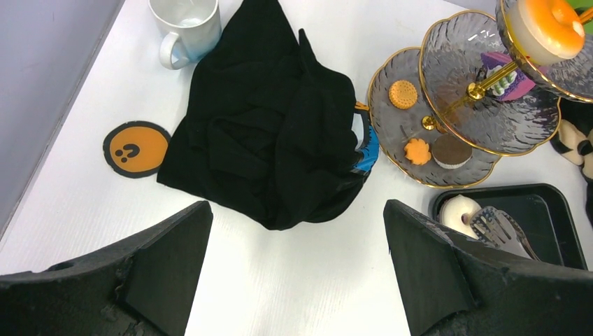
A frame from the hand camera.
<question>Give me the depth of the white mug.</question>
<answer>Approx. 434 millimeters.</answer>
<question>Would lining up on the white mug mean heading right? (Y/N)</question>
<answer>N.</answer>
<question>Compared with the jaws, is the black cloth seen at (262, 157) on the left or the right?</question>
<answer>Left.</answer>
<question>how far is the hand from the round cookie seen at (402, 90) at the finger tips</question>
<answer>Approx. 407 millimeters.</answer>
